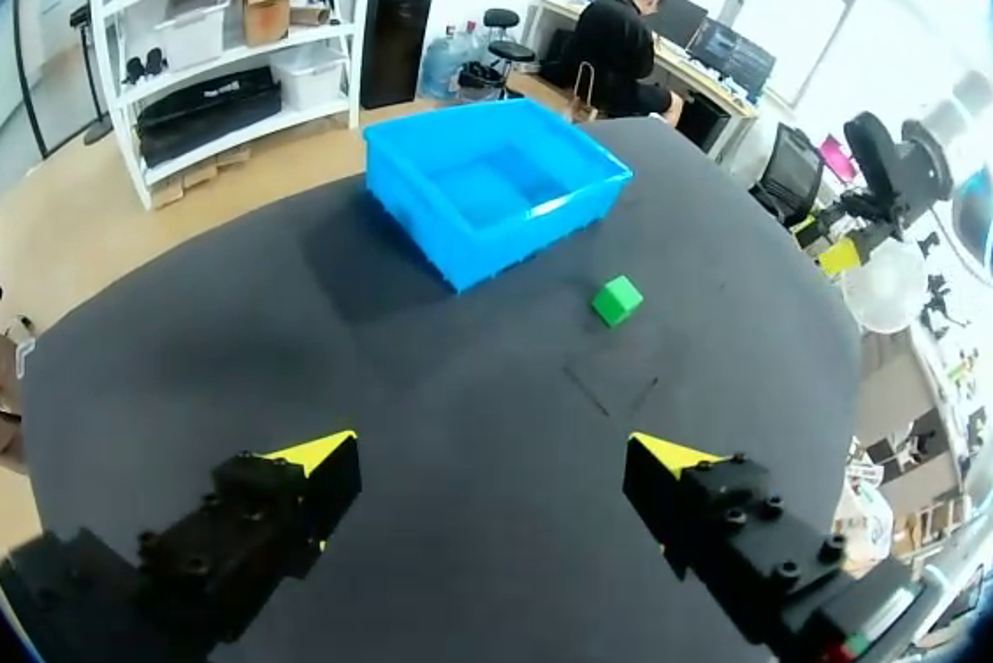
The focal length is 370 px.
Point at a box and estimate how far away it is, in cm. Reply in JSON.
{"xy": [492, 234], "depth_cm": 25.1}
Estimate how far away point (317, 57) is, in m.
1.32
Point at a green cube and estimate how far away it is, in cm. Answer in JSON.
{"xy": [616, 301], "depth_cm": 30.4}
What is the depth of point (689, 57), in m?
1.93
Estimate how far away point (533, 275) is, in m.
0.33
